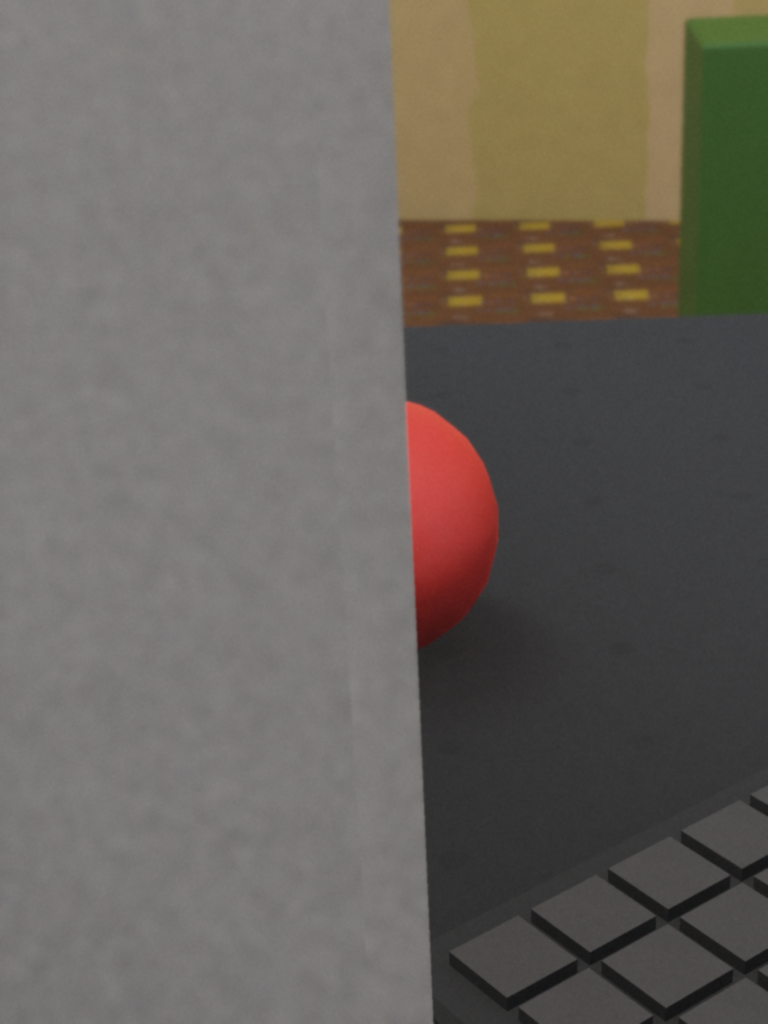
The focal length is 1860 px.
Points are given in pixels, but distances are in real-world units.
How far does the spot at pixel 243,629 sit from the spot at pixel 649,880? Roughly is fine.
Around 0.16 m.
Can you tell how far the spot at pixel 246,335 is from the camera? Roughly is fine.
I'd say 0.19 m.
How far does the camera sit from the spot at pixel 649,880? Roughly is fine.
About 0.35 m from the camera.
Find the depth of the spot at pixel 217,274. Roughly is fine.
Its depth is about 0.19 m.
So how far away from us is the spot at pixel 231,240 in this picture? Roughly is fine.
Roughly 0.19 m.
Please tell me the depth of the spot at pixel 34,976 as seen from the camera. Roughly is fine.
It's roughly 0.22 m from the lens.
The spot at pixel 394,618 is how far from the camera? Roughly is fine.
It's roughly 0.21 m from the lens.
